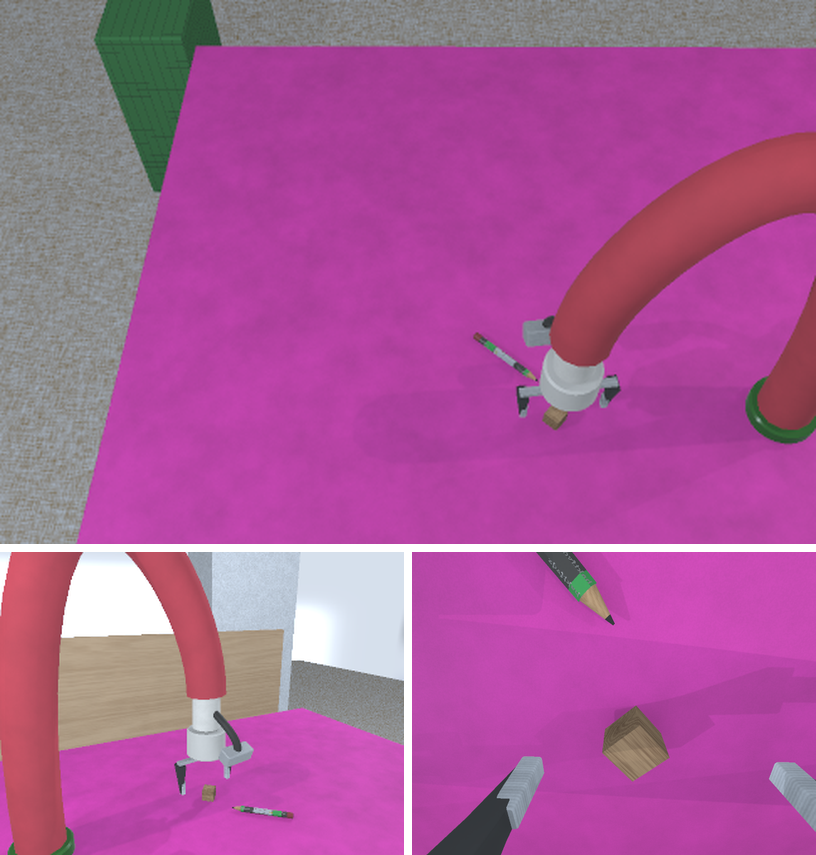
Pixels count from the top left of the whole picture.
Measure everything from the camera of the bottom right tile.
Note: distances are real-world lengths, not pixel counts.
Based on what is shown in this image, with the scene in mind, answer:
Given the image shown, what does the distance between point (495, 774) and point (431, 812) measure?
62 mm

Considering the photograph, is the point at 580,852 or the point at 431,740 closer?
the point at 431,740

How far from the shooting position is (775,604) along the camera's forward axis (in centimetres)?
9.2

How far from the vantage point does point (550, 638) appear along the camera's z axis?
0.10 metres

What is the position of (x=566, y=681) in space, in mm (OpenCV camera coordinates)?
(-24, -11, 108)

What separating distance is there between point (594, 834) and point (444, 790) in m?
0.10

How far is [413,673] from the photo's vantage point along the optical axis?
0.353 ft

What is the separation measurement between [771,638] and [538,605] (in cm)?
10.7

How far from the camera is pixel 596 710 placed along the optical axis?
113mm

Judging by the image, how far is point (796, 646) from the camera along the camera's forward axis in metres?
0.10

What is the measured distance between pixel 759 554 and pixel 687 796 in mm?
129

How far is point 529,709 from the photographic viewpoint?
0.374 ft

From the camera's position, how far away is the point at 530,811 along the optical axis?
143mm

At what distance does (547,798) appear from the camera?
138 mm

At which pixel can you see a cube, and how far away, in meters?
(634,745), 0.095 meters

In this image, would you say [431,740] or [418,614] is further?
[431,740]

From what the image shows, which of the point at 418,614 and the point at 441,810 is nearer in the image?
the point at 418,614

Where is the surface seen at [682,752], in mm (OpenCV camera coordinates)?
(39, 28, 123)
